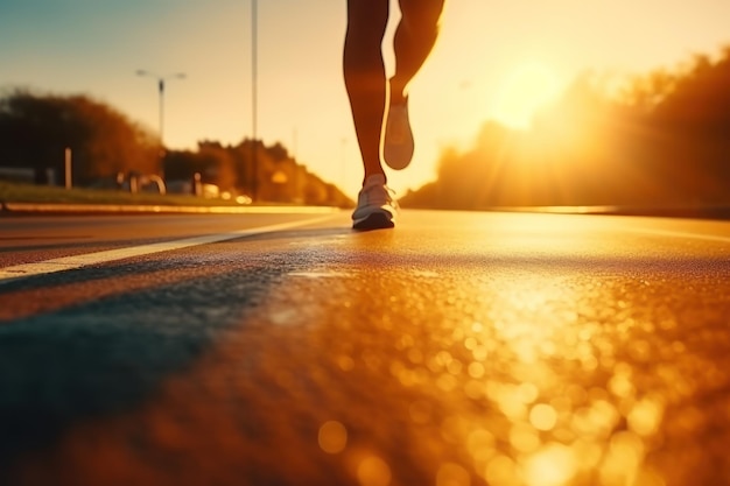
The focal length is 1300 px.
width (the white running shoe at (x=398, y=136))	10 cm
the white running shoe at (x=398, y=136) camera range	488 cm
